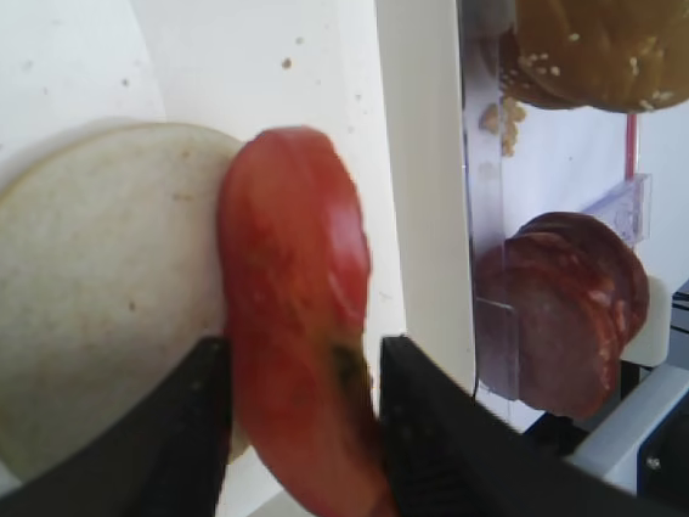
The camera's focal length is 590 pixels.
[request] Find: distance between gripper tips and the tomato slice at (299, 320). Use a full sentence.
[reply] The gap from the gripper tips to the tomato slice at (299, 320) is around 0.5 in.
